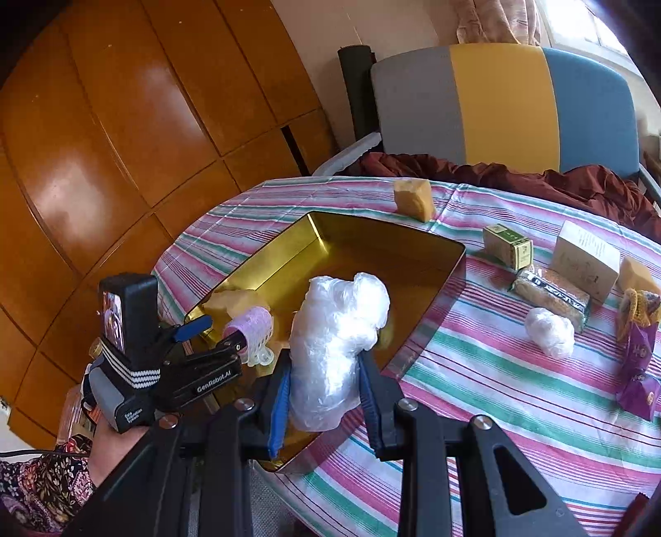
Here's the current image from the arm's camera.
- Is pixel (441, 275) nearer to the point the photo was taken from than pixel (369, 72)? Yes or no?
- yes
- Camera-to-pixel (419, 428) range?
- 64 mm
- Pixel (417, 425) and pixel (328, 402): how much farther off is the second one?
- 38 mm
- Find the distance between pixel (360, 136) and the camera.
- 1094 mm
- Camera distance of pixel (357, 74)?
- 874 mm
